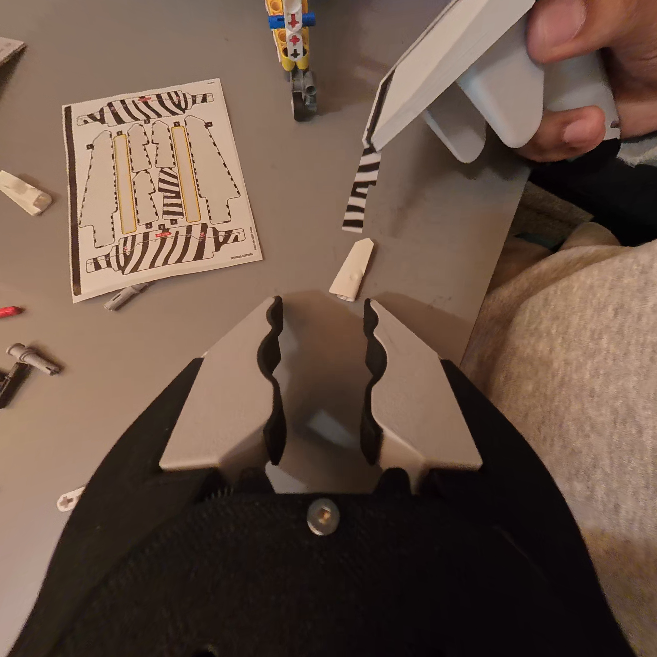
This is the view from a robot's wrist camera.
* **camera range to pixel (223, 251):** 16 centimetres.
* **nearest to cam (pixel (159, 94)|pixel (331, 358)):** Pixel (331, 358).
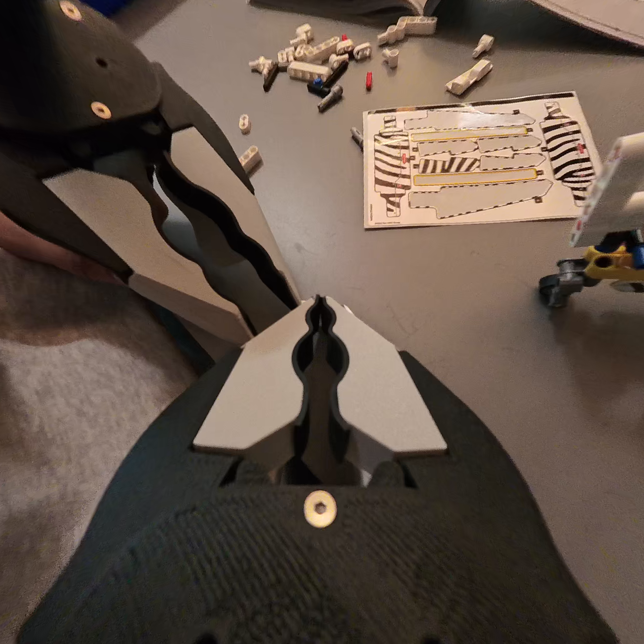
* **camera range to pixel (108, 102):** 11 centimetres.
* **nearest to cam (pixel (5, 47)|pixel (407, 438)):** Pixel (407, 438).
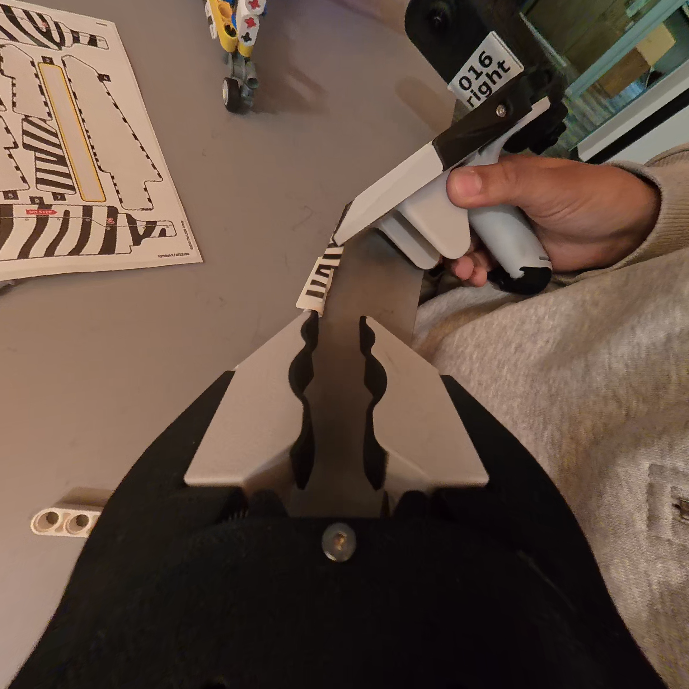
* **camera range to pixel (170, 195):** 14 centimetres.
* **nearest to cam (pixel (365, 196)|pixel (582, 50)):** Pixel (365, 196).
